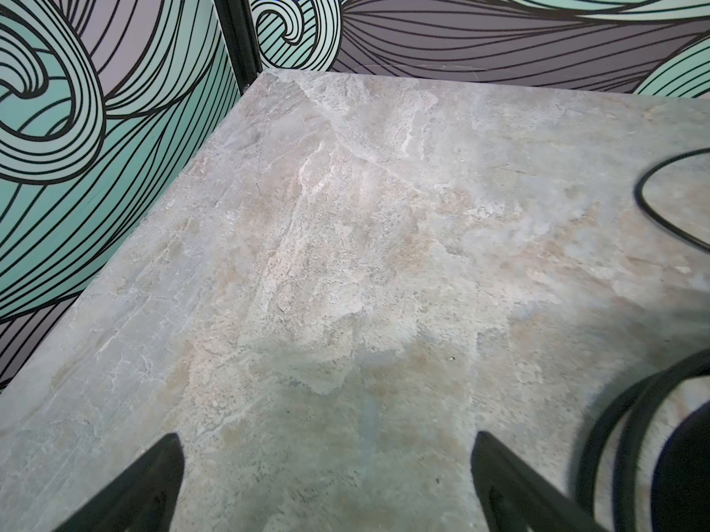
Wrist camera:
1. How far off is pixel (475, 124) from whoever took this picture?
31.0 cm
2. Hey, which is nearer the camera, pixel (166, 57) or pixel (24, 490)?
pixel (24, 490)
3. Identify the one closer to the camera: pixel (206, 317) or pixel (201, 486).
pixel (201, 486)
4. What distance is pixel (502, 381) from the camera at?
17.2 cm
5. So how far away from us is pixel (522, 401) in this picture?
16.6 cm
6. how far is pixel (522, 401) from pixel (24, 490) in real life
26.3 cm
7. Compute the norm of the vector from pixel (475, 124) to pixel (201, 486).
34.6 cm
